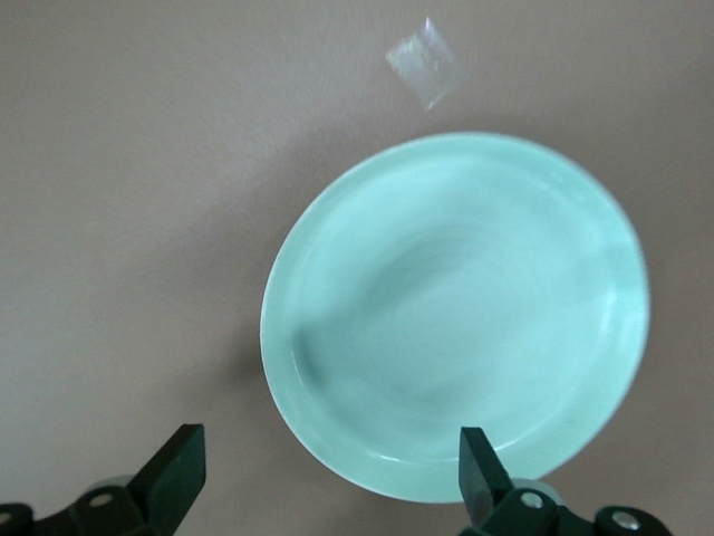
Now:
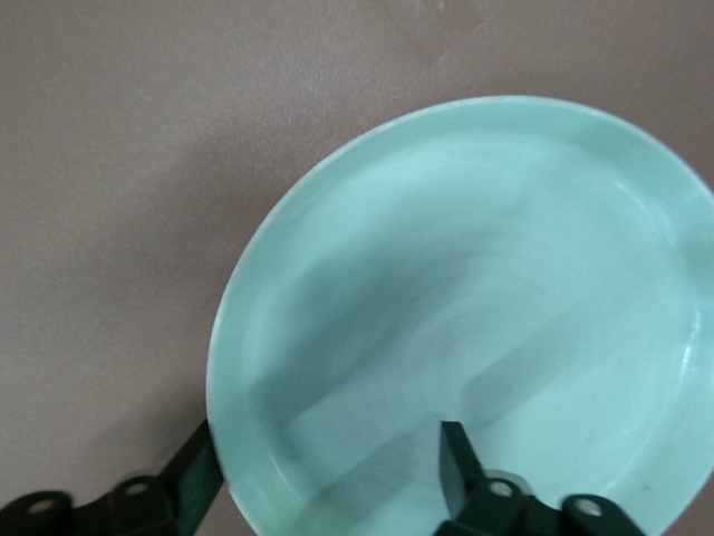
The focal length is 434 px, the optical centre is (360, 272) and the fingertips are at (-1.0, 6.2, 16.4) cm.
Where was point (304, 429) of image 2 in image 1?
[326, 362]
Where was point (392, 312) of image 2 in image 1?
[388, 275]
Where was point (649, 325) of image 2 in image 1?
[574, 298]
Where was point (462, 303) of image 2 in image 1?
[441, 275]
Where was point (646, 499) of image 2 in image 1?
[570, 429]
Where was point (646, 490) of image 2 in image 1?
[571, 423]
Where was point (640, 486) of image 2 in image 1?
[567, 420]
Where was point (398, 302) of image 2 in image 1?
[395, 271]
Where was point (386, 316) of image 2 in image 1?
[384, 278]
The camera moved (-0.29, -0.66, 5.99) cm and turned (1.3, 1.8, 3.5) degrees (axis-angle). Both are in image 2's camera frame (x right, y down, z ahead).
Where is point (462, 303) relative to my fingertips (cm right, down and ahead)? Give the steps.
Same point in image 1: (441, 275)
Lens distortion: small
Corrected for the turn = (441, 275) rotated by (-1.3, -1.8, -3.5) degrees = (427, 280)
Disparity in x = 427 - 462 = -35 px
Pixels from centre = 427 - 360 = 67 px
Depth = (focal length * move right - pixels from centre * move ahead) / disparity = (434 * (-0.29) - 67 * 5.99) / (-35) = (-125.86 - 401.33) / (-35) = -527.19 / (-35) = 15.1 cm
Right of the camera = (x - centre x) * depth / focal length = (462 - 360) * 15.1 / 434 = 3.5 cm
Down from the camera = (y - centre y) * depth / focal length = (303 - 272) * 15.1 / 434 = 1.1 cm
From the fingertips = (right, down, depth) - fingertips = (3.5, 1.1, 15.1) - (-1.0, 6.2, 16.4) = (4.5, -5.1, -1.3) cm
Between the fingers? no
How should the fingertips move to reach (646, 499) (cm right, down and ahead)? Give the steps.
Same point in image 1: (570, 429)
Lens distortion: small
Corrected for the turn = (570, 429) rotated by (-1.3, -1.8, -3.5) degrees = (564, 425)
Disparity in x = 564 - 646 = -82 px
Pixels from centre = 564 - 360 = 204 px
Depth = (focal length * move right - pixels from centre * move ahead) / disparity = (434 * (-0.29) - 204 * 5.99) / (-82) = (-125.86 - 1221.96) / (-82) = -1347.82 / (-82) = 16.4 cm
Right of the camera = (x - centre x) * depth / focal length = (646 - 360) * 16.4 / 434 = 10.8 cm
Down from the camera = (y - centre y) * depth / focal length = (499 - 272) * 16.4 / 434 = 8.6 cm
From the fingertips = (right, down, depth) - fingertips = (10.8, 8.6, 16.4) - (-1.0, 6.2, 16.4) = (11.8, 2.4, 0.0) cm
Between the fingers? no
